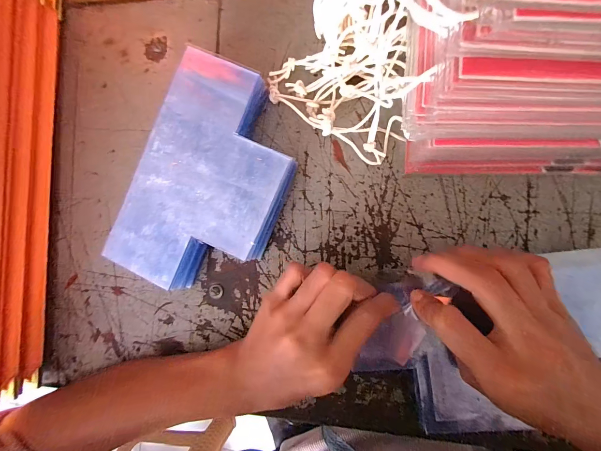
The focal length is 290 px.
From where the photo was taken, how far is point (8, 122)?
22.8cm

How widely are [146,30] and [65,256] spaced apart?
0.21 m

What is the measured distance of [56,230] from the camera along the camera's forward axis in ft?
0.87

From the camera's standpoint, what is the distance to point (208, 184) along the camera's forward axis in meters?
0.21

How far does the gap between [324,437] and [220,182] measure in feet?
1.23

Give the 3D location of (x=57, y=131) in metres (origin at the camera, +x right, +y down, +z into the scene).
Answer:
(-0.219, -0.085, 0.264)

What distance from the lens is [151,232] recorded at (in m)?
0.22

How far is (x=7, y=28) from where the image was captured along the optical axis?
0.22 metres

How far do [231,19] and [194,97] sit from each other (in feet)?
0.29

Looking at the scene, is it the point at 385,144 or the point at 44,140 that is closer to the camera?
the point at 385,144

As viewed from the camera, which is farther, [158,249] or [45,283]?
[45,283]

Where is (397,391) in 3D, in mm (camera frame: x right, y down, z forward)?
(73, 125, 222)

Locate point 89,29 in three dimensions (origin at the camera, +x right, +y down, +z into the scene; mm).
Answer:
(-187, -173, 259)

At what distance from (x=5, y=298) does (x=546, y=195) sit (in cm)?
41.7

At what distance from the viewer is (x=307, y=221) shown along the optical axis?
0.768 ft

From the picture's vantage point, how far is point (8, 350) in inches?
9.27

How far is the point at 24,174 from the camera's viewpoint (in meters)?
0.24

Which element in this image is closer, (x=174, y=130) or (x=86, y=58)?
(x=174, y=130)

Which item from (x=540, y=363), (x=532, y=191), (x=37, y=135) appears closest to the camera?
(x=540, y=363)

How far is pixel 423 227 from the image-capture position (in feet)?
0.72

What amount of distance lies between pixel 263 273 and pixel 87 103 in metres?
0.22

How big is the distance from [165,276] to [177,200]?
0.06m

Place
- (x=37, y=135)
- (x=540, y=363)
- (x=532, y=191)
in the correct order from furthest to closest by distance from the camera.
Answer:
(x=37, y=135)
(x=532, y=191)
(x=540, y=363)
